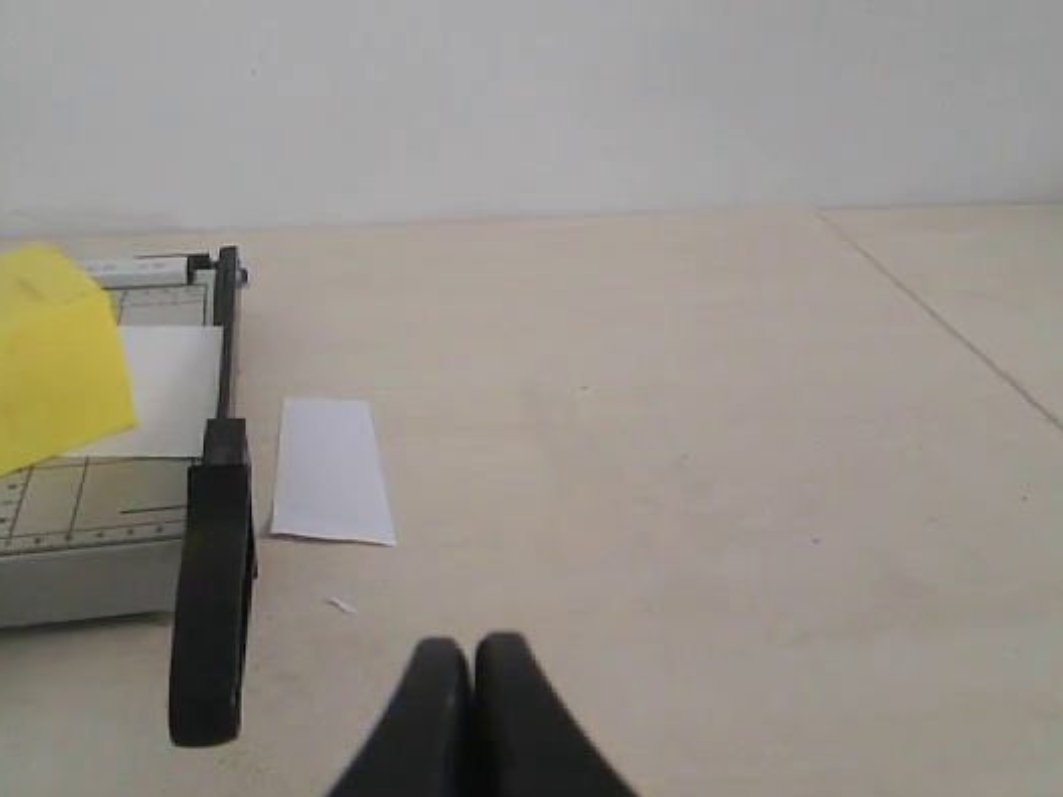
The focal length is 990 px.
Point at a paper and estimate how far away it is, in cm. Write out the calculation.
Pixel: (331, 488)
Endpoints: (279, 465), (381, 473)
Span in the image = √((381 - 279)² + (473 - 465)²) = 102 px
Real span ≈ 4.6 cm
Distance = focal length × real span / span in the image = 990 × 4.6 / 102 = 44.6 cm
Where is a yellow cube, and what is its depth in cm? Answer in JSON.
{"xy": [13, 331], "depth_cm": 35.2}
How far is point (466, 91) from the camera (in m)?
0.63
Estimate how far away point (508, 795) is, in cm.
8.2
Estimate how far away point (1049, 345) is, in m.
0.56
